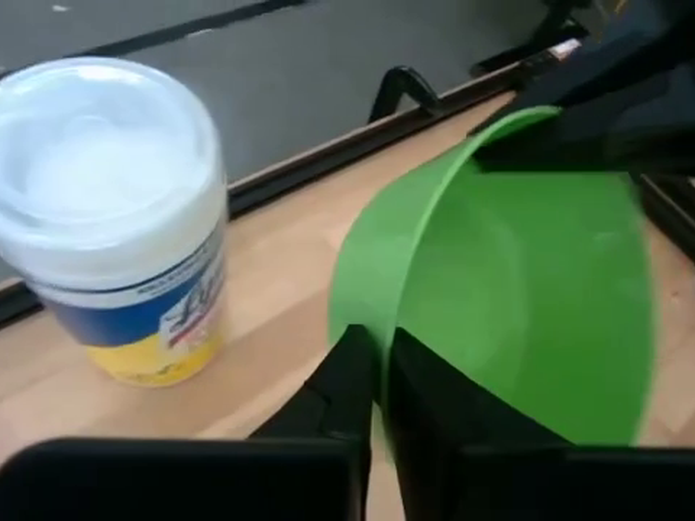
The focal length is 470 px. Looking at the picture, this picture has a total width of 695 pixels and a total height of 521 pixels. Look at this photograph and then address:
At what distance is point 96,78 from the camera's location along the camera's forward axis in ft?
0.659

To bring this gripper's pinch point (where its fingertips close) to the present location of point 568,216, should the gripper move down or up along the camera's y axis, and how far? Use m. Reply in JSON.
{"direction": "up", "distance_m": 0.035}

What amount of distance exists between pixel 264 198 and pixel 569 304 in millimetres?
321

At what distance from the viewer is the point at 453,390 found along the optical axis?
2.90 inches

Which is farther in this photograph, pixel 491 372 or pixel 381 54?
pixel 381 54

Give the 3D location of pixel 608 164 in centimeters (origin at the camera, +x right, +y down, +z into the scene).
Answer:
(7.6, -2.8, 13.9)

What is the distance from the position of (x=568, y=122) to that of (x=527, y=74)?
53.6 cm

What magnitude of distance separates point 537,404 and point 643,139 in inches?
3.59

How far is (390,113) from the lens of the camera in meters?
0.560

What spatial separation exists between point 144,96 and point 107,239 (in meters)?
0.073

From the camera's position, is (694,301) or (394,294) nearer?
(394,294)

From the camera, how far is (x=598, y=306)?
163 millimetres

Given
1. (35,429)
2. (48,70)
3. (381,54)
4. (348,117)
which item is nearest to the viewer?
(48,70)

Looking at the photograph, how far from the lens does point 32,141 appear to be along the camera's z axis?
182mm

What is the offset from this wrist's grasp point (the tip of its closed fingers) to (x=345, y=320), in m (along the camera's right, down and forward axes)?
(-0.007, -0.006, 0.004)

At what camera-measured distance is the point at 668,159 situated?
0.136m

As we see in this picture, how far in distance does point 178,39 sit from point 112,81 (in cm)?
177.9

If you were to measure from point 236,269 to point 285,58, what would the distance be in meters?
1.616

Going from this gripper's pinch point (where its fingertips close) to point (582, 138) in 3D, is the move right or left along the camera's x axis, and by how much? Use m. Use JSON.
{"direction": "right", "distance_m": 0.060}

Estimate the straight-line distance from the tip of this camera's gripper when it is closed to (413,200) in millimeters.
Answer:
36

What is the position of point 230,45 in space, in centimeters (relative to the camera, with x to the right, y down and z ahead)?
(-44.6, -82.2, 177.7)

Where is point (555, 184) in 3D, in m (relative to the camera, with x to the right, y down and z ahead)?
(0.070, -0.025, 0.160)

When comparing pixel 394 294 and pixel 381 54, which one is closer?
pixel 394 294

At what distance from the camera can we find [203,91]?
1.633 metres

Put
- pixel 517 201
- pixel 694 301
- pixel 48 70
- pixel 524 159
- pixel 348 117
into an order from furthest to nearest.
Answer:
pixel 348 117 → pixel 694 301 → pixel 48 70 → pixel 517 201 → pixel 524 159

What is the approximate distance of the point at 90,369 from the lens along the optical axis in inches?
13.38

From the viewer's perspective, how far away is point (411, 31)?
2068mm
